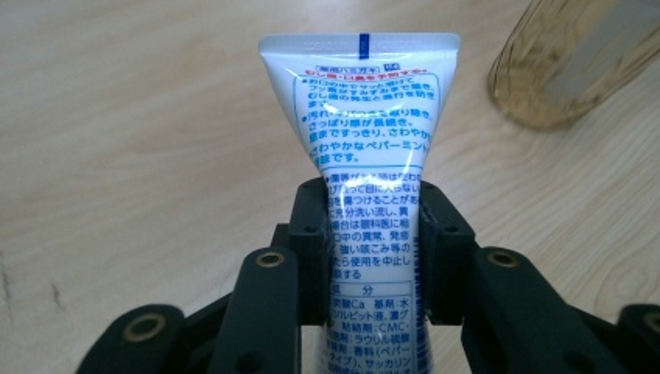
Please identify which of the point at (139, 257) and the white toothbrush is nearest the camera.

This image doesn't seem to have a white toothbrush in it.

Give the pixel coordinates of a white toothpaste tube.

(358, 117)

